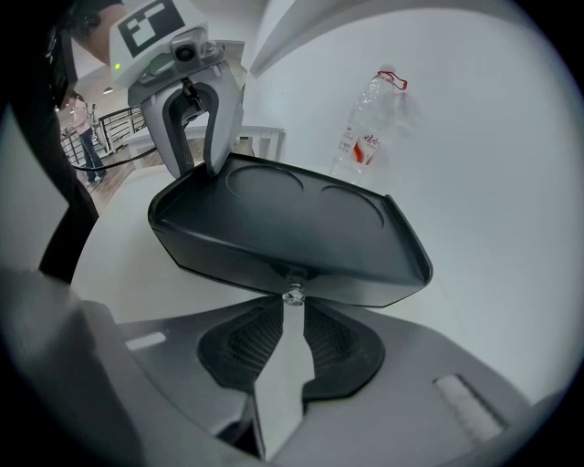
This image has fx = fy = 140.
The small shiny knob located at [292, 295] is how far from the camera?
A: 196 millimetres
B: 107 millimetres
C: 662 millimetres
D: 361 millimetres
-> B: 107 millimetres
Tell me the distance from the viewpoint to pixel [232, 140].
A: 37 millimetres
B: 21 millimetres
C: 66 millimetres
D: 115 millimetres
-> D: 115 millimetres
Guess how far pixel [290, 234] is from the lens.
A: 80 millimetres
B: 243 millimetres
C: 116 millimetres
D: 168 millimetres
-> C: 116 millimetres
